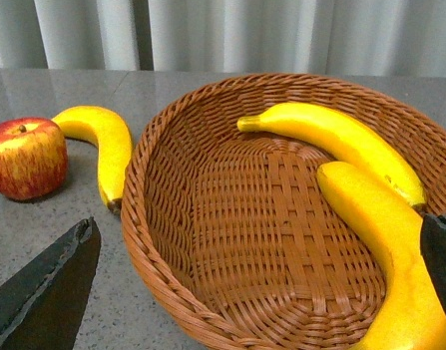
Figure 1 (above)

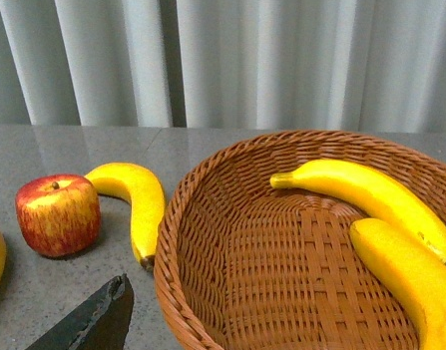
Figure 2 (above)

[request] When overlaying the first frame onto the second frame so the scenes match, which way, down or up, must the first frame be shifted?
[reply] down
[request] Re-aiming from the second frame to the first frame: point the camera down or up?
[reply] down
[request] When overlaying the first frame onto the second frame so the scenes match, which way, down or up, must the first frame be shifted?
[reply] down
